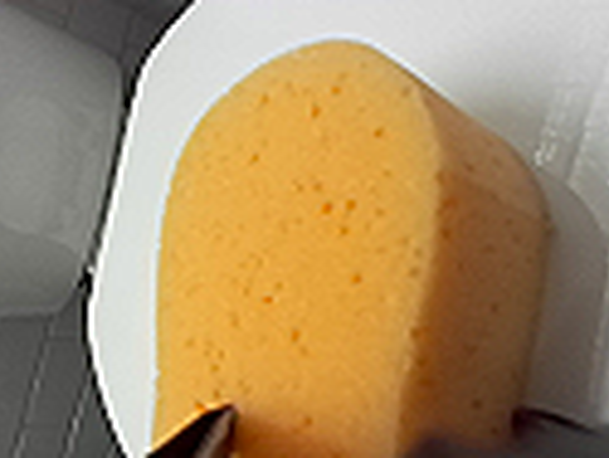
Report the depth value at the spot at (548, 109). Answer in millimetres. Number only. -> 128
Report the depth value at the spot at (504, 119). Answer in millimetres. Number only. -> 138
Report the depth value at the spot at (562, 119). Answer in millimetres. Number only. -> 125
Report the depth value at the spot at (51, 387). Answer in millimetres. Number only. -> 711
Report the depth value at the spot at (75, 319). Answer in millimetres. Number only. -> 710
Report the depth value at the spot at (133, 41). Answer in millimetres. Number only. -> 668
